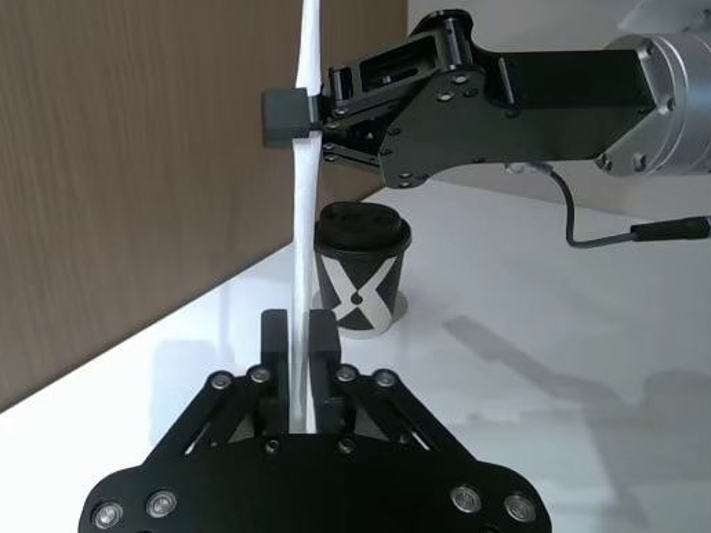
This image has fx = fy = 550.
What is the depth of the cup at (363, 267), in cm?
49.6
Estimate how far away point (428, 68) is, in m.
0.178
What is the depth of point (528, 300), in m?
0.543
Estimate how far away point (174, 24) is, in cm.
48.2
